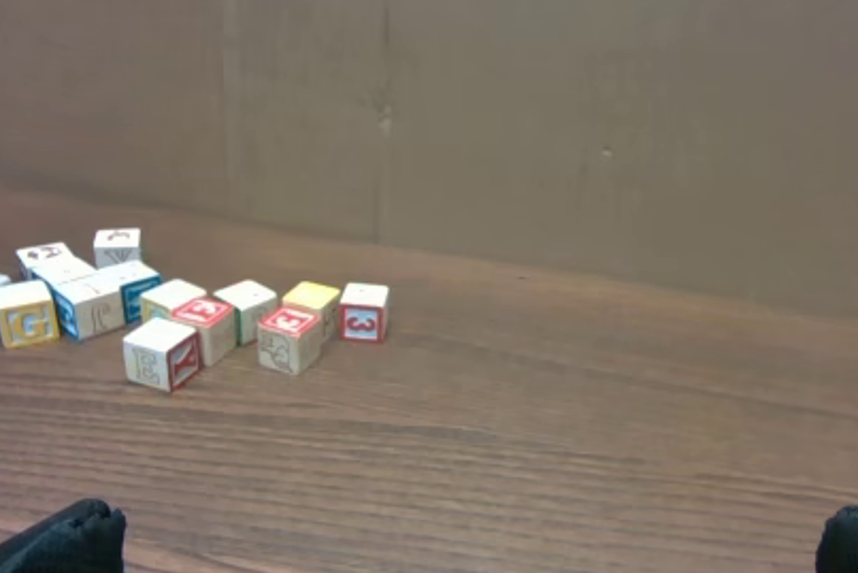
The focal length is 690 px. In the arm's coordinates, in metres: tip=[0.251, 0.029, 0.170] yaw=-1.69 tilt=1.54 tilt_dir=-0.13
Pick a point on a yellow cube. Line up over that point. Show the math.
Yellow cube: pixel (24, 309)
Spot straight below the gripper: below the picture
Offset right in the picture ≈ -0.274 m
Offset up in the picture ≈ 0.305 m
Picture right, in the arm's axes = (cos(yaw), sin(yaw)) = (cos(-1.69), sin(-1.69)) = (-0.119, -0.993)
Picture up, in the arm's axes = (-sin(yaw), cos(yaw)) = (0.993, -0.119)
Move = offset right · picture right + offset up · picture up = -0.274 · (-0.119, -0.993) + 0.305 · (0.993, -0.119) = (0.335, 0.236) m
Goal = tip + move = (0.251, 0.029) + (0.335, 0.236) = (0.586, 0.265) m
Distance to move = √(0.335² + 0.236²) = 0.410 m
Lined up before the move (within 0.02 m)? 0.410 ≥ 0.02, so no
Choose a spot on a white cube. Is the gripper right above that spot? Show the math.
White cube: pixel (252, 299)
Spot straight below the gripper: below the picture
Offset right in the picture ≈ -0.142 m
Offset up in the picture ≈ 0.336 m
Picture right, in the arm's axes = (cos(yaw), sin(yaw)) = (cos(-1.69), sin(-1.69)) = (-0.119, -0.993)
Picture up, in the arm's axes = (-sin(yaw), cos(yaw)) = (0.993, -0.119)
Move = offset right · picture right + offset up · picture up = -0.142 · (-0.119, -0.993) + 0.336 · (0.993, -0.119) = (0.351, 0.101) m
Goal = tip + move = (0.251, 0.029) + (0.351, 0.101) = (0.602, 0.130) m
Distance to move = √(0.351² + 0.101²) = 0.365 m
Lined up (within 0.02 m)? 0.365 ≥ 0.02, so no
